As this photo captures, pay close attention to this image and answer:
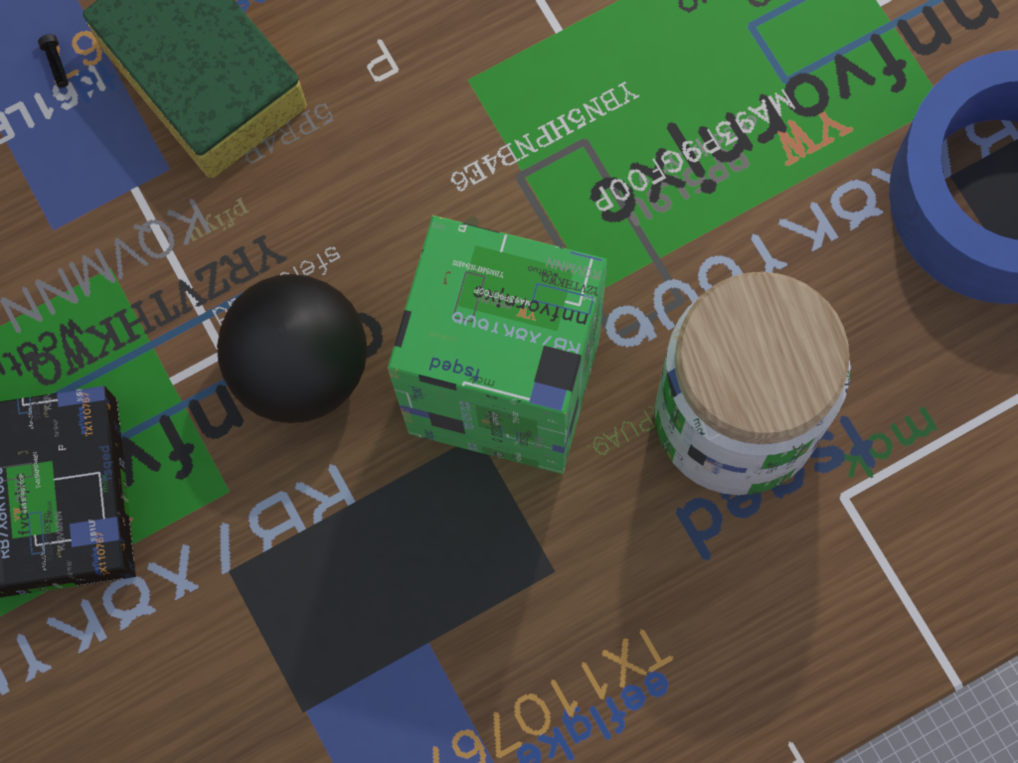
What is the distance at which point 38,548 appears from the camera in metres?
0.860

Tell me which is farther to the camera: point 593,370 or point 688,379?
point 593,370

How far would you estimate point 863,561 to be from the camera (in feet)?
2.887

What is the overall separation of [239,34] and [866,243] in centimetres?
30.8

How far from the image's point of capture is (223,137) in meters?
0.898

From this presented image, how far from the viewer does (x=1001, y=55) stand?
2.905 feet

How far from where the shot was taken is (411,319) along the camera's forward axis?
78.2 centimetres

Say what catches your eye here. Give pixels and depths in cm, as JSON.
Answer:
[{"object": "box", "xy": [498, 343], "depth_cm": 77.9}, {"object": "jar", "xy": [751, 382], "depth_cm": 78.3}]

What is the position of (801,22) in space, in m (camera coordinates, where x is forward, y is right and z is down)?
(0.943, 0.141, -0.173)

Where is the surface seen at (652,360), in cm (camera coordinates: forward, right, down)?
(90.4, 6.6, -1.0)

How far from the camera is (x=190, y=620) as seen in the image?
880mm

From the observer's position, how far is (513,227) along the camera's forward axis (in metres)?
0.921

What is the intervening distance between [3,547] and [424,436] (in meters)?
0.193

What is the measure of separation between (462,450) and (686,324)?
151 mm

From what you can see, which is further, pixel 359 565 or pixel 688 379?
pixel 359 565

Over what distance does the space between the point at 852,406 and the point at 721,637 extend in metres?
0.123

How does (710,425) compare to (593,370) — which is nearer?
(710,425)

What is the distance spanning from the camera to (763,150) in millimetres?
928
